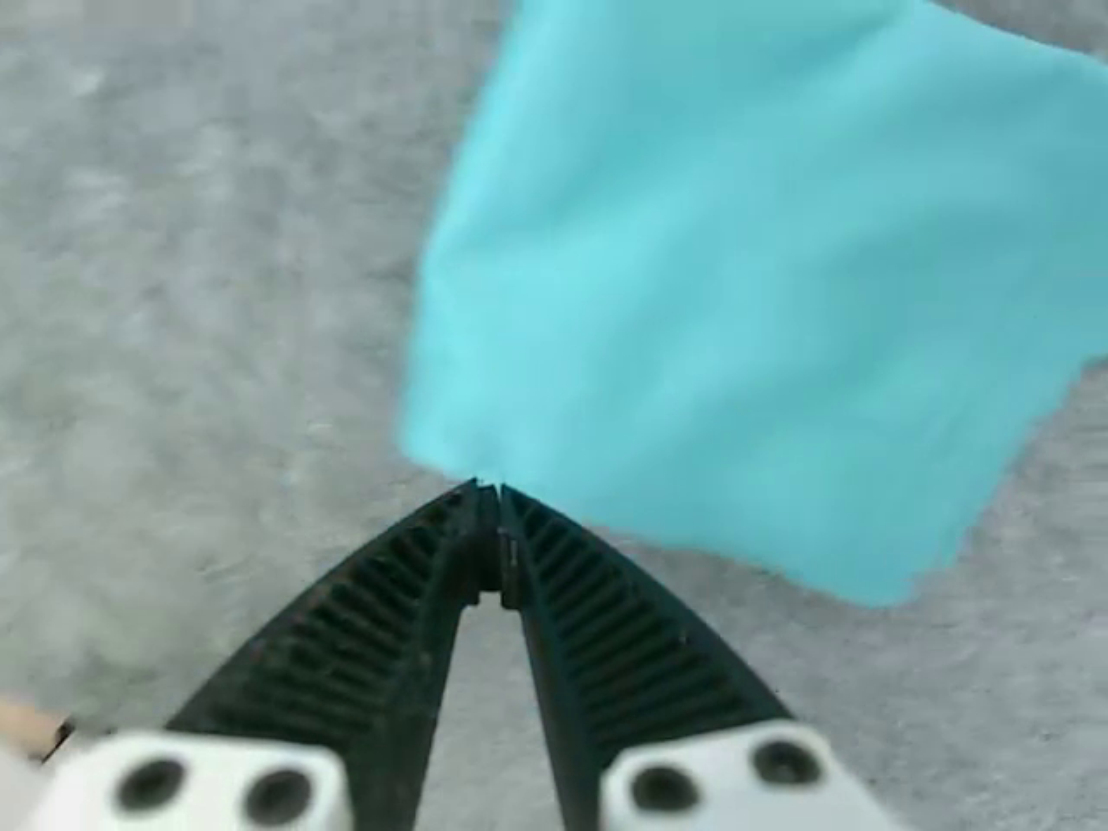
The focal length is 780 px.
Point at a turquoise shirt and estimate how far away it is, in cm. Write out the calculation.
Position in the image: (745, 295)
Edges: (453, 171), (1088, 359)
Size in the image = sqrt((1088 - 453)**2 + (359 - 171)**2) = 662 px
Real size ~ 17.3 cm
Depth = focal length * real size / size in the image = 780 * 17.3 / 662 = 20.4 cm
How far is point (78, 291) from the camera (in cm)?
21.0
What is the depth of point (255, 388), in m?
0.224
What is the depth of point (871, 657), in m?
0.274
